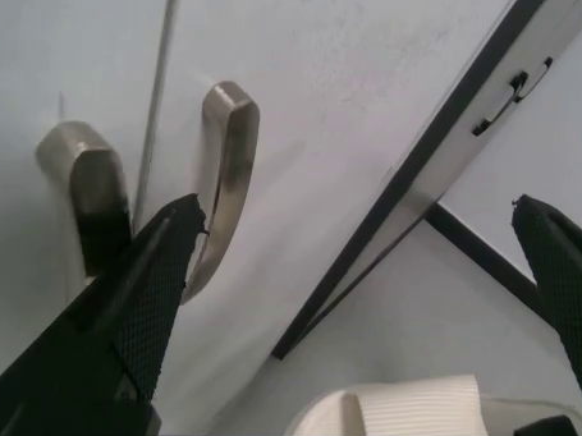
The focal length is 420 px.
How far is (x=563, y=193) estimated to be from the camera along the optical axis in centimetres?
107.5

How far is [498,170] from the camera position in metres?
1.139

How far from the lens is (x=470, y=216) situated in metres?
1.212

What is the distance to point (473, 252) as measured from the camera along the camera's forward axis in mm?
1157
